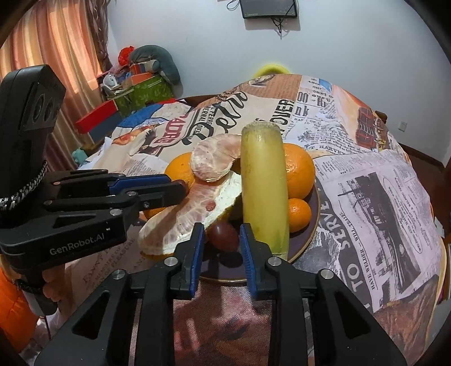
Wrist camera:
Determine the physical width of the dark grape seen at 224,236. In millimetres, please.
30 millimetres

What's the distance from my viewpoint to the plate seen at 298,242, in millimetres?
143 millimetres

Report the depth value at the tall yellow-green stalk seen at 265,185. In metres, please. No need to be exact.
0.13 metres

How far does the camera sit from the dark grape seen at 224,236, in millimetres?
129 millimetres

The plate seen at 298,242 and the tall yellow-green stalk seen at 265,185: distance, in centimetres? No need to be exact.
7 centimetres

